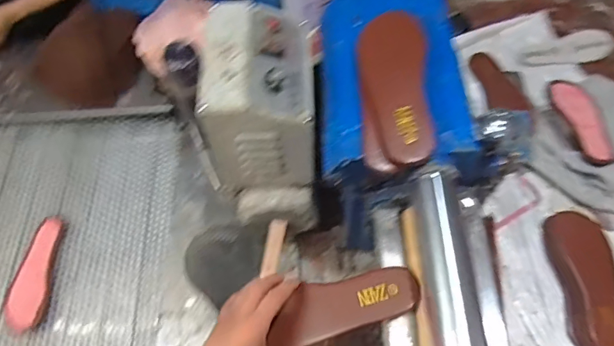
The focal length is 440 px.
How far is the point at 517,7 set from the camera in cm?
116.1

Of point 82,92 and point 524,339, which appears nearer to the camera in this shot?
point 524,339

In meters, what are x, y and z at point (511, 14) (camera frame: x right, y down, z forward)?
(0.521, -0.405, 1.162)

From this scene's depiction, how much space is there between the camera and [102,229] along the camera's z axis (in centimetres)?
89.1

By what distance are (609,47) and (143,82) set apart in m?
1.051

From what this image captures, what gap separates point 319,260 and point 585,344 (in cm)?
43.3

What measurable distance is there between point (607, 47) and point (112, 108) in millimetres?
1125

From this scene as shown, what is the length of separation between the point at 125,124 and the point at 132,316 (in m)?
0.444

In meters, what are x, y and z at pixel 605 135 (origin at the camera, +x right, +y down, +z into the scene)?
(0.572, -0.071, 0.873)

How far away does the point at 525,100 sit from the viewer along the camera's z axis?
948 millimetres

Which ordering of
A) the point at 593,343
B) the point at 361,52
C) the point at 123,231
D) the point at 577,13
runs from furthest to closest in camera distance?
the point at 577,13, the point at 123,231, the point at 593,343, the point at 361,52

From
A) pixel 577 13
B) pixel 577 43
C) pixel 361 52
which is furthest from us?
pixel 577 13

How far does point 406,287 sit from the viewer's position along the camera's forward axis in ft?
1.703

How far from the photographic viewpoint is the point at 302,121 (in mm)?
561

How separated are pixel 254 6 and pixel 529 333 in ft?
2.172

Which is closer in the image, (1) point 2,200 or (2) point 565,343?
(2) point 565,343

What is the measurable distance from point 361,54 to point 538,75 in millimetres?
586

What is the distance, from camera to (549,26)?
1060 millimetres

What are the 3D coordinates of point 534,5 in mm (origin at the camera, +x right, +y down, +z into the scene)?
(583, -430, 1171)

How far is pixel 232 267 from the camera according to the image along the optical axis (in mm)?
817

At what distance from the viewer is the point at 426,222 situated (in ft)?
1.651

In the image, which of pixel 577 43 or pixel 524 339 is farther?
pixel 577 43

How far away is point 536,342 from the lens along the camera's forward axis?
72.1 centimetres
